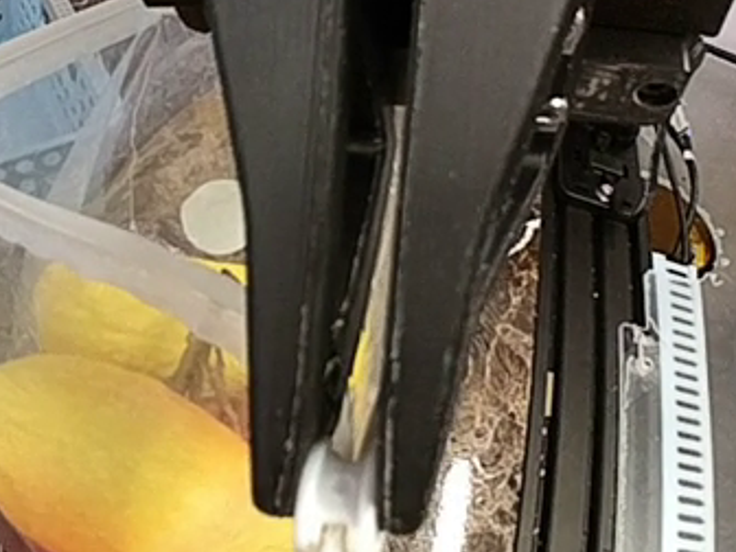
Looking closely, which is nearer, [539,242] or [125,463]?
[125,463]

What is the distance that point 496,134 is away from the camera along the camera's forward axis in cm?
7.5

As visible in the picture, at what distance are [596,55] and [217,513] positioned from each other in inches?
4.96

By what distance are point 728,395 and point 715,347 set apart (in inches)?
1.46

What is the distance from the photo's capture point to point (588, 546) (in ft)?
1.25

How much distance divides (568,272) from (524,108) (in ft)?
1.40

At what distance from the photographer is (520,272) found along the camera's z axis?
0.47m

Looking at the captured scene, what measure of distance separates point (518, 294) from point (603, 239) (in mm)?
93

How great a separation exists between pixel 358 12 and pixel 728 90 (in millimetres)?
715

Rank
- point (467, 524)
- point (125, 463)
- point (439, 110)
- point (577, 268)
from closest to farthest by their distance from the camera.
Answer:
point (439, 110) → point (125, 463) → point (467, 524) → point (577, 268)

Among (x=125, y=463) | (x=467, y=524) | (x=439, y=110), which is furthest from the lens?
(x=467, y=524)

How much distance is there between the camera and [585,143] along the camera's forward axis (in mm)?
555

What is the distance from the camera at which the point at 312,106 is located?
7.8cm

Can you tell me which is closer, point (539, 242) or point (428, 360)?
point (428, 360)

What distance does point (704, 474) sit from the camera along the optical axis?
415 millimetres

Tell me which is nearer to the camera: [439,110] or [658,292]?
[439,110]

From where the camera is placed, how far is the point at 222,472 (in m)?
0.17

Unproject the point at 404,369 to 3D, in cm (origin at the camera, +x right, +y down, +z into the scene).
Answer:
(0.4, 1.0, 7.8)

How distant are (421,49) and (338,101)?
0.01 m

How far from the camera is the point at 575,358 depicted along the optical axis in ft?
1.46

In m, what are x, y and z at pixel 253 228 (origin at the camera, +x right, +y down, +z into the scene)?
(-0.012, -0.005, 0.080)

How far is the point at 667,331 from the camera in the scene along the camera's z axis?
47.4 centimetres

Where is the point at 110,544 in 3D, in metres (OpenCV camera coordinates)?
(-0.061, 0.066, 0.167)
